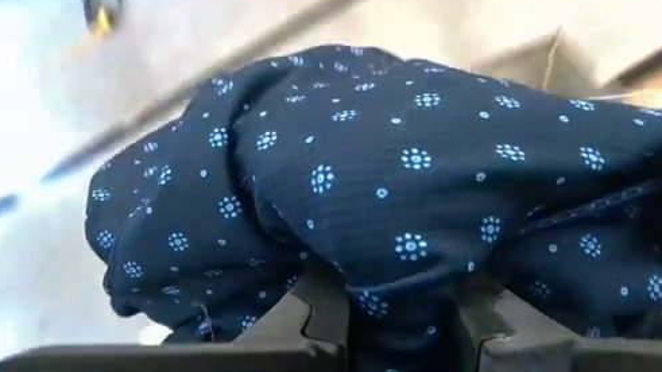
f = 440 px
1. Along the viewing direction, how far away is the surface at (233, 31) (feet)? Digits only.
6.7
2. Along the viewing direction, how far away is the surface at (143, 53) (feet)? Digits only.
7.2
3. Along the viewing direction, how far away is the surface at (492, 12) (feet)? Digits only.
5.4
